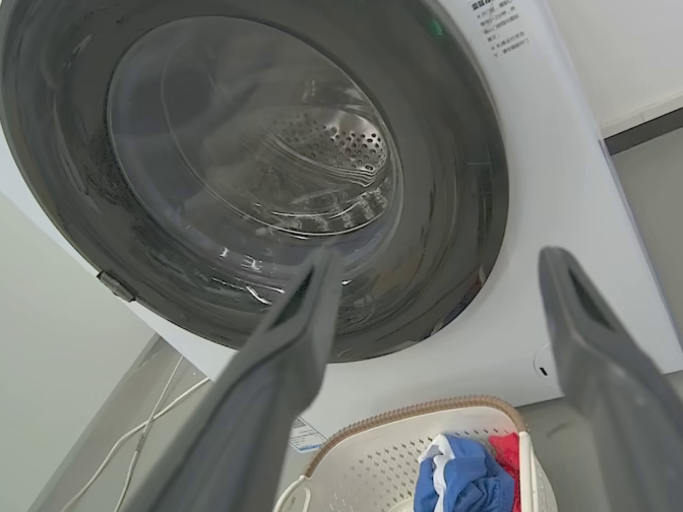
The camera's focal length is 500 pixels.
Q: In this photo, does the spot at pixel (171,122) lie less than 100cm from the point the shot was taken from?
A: Yep.
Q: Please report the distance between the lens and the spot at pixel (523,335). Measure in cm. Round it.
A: 57
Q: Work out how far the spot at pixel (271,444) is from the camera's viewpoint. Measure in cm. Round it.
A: 8
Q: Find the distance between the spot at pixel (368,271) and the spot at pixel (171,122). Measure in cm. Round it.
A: 26
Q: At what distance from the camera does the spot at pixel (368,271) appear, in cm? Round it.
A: 55
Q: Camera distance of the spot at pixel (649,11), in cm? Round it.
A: 80
